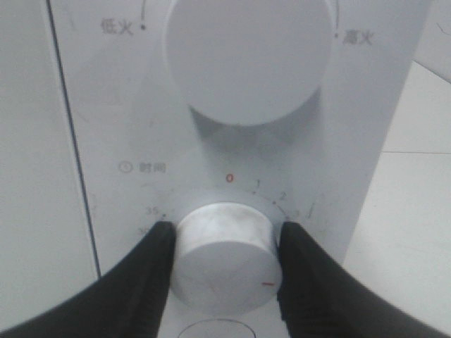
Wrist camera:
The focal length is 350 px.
### State the lateral offset of the larger power knob with respect to the gripper tips.
Right: 0.4cm

### In the tool frame, what's the up/down move from the current aim to the larger power knob?
[A] up: 6.6cm
[B] down: 6.6cm
A

